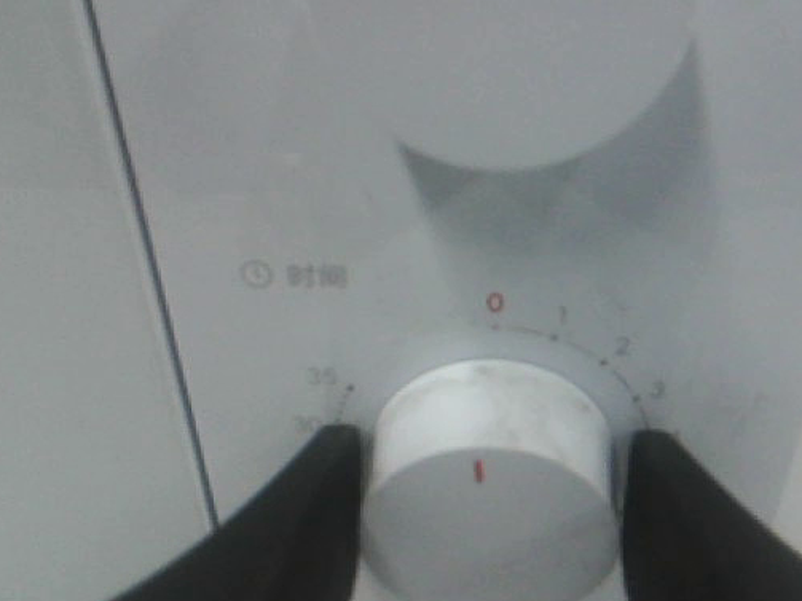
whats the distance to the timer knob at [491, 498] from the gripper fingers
about 1.7 cm
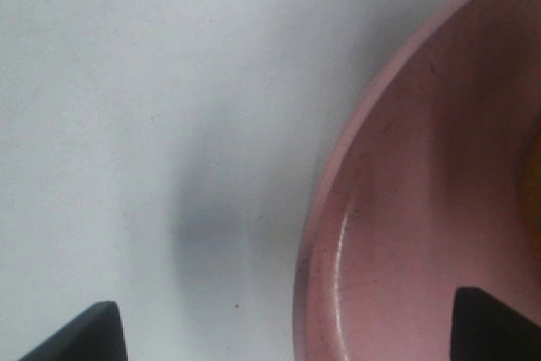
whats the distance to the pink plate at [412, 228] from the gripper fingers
about 6.2 cm
